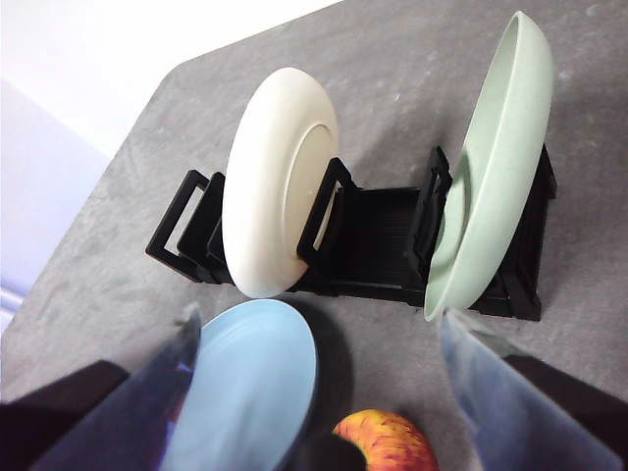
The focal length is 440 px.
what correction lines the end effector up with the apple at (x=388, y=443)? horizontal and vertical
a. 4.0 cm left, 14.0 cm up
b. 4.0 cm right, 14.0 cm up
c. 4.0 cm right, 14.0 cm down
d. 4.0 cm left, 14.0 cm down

c. 4.0 cm right, 14.0 cm down

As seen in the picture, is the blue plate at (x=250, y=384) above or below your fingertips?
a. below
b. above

a. below

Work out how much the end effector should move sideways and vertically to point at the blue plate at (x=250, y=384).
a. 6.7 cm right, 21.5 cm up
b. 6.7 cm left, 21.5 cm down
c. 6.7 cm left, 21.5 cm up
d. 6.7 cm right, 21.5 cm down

b. 6.7 cm left, 21.5 cm down

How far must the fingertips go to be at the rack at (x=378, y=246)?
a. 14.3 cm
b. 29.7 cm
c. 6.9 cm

b. 29.7 cm

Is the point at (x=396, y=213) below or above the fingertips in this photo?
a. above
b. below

a. above

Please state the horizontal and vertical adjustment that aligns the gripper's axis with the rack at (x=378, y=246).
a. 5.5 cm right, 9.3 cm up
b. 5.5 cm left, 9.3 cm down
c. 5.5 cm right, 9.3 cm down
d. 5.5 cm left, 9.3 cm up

c. 5.5 cm right, 9.3 cm down

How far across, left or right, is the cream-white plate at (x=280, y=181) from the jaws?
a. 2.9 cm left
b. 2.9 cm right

a. 2.9 cm left

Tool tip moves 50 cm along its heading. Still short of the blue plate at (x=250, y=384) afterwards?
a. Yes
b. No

b. No

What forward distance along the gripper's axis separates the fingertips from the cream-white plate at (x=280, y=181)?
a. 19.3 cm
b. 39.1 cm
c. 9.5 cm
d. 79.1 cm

a. 19.3 cm

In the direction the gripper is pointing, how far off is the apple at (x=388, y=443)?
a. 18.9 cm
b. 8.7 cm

b. 8.7 cm

